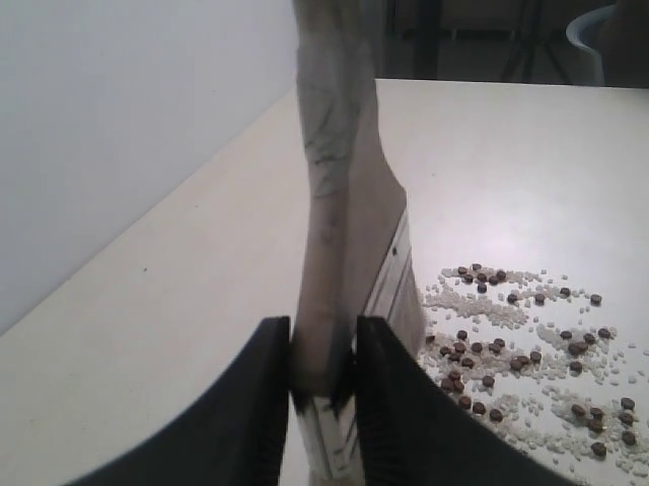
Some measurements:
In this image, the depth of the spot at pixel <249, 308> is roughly 409 mm.
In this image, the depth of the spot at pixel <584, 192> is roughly 533 mm.
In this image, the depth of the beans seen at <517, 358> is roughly 345 mm.
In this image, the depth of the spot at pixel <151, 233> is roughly 516 mm.
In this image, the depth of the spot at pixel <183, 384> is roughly 346 mm.
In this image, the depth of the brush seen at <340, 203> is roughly 116 mm.
